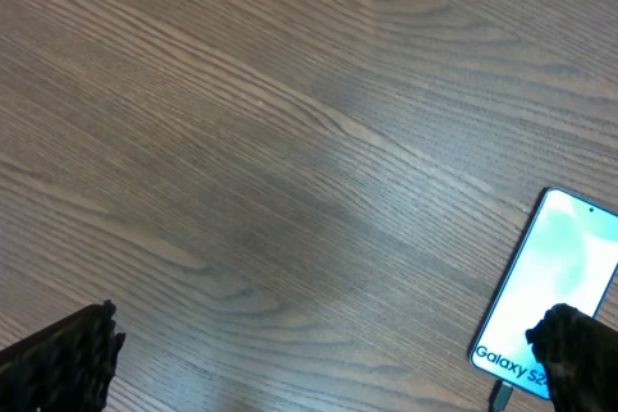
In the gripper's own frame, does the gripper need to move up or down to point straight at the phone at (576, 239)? Down.
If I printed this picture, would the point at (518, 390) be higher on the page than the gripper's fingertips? No.
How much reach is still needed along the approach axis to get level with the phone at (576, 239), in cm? 20.5 cm.
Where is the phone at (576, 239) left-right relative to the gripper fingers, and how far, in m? Right by 0.209 m.
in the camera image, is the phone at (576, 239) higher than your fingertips Yes.
